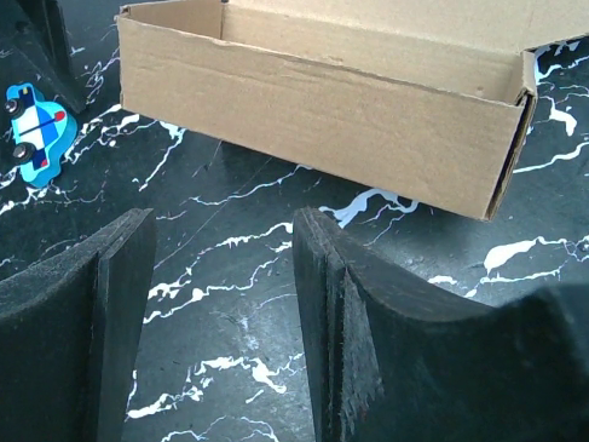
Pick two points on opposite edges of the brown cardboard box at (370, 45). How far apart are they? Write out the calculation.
Real size: about 20.6 cm
Edge pixels: (121, 45), (540, 45)
Apparent size = 540 - 121 = 419 px
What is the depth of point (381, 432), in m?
0.068
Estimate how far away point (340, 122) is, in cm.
18.6
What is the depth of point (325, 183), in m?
0.275
